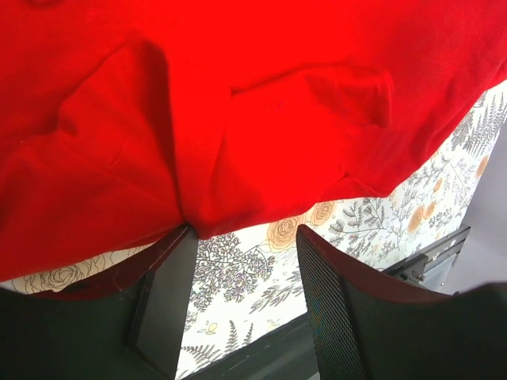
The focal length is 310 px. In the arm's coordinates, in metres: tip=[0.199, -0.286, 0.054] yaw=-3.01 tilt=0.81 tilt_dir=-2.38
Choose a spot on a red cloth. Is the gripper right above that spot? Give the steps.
Red cloth: at (220, 116)
Going straight down, the gripper lands at: (234, 223)
Gap right in the picture ≈ -0.002 m
Gap up in the picture ≈ 0.053 m
Picture right, in the arm's axes = (cos(yaw), sin(yaw)) = (cos(-3.01), sin(-3.01)) = (-0.991, -0.131)
Picture up, in the arm's axes = (-sin(yaw), cos(yaw)) = (0.131, -0.991)
Move = gap right · picture right + gap up · picture up = -0.002 · (-0.991, -0.131) + 0.053 · (0.131, -0.991) = (0.009, -0.052) m
Target = tip + move = (0.199, -0.286) + (0.009, -0.052) = (0.208, -0.338) m
Length of the move = √(0.009² + (-0.052)²) = 0.053 m
Lined up (within 0.02 m)? 0.053 ≥ 0.02, so no
